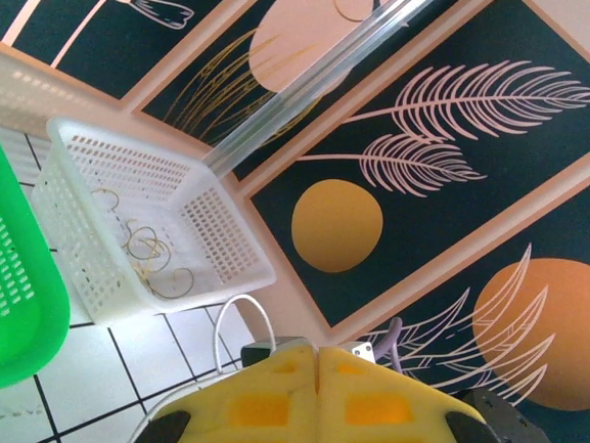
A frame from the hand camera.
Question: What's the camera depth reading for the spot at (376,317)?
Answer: It's 0.721 m away.

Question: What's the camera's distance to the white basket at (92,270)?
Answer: 0.430 m or so.

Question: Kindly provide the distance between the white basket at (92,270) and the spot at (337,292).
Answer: Estimated: 0.443 m.

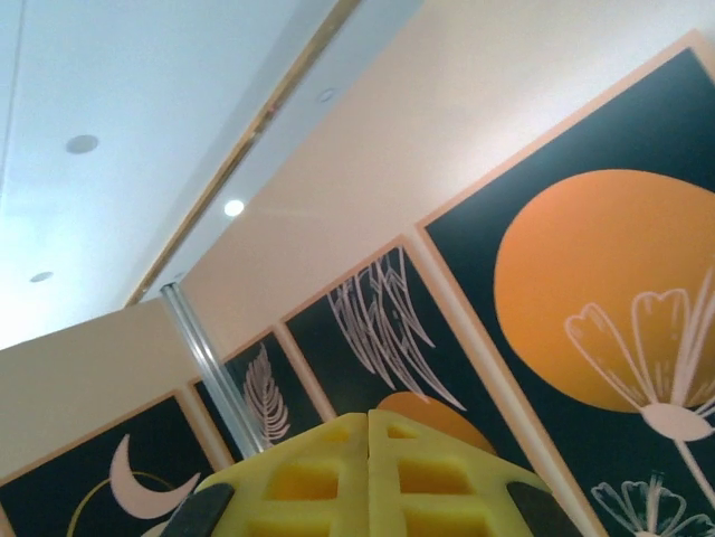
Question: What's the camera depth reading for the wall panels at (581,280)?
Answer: It's 0.467 m away.

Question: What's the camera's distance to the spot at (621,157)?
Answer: 0.413 m or so.

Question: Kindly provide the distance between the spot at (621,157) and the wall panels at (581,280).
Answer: Estimated: 0.129 m.

